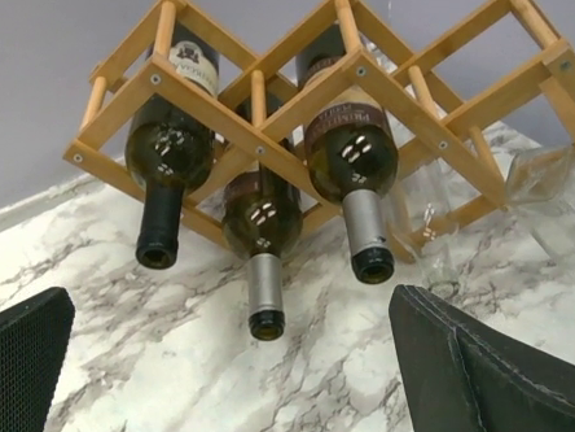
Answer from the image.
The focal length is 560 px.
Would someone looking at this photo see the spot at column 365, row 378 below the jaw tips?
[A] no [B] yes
B
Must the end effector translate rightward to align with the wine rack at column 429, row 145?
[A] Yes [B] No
A
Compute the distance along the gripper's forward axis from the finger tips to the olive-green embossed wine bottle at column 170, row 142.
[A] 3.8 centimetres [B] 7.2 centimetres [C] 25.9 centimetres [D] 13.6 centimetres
C
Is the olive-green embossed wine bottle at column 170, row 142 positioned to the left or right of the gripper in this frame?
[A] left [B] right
A
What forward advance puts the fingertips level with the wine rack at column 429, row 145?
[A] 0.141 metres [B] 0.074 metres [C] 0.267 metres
C
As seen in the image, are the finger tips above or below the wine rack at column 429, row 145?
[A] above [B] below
B
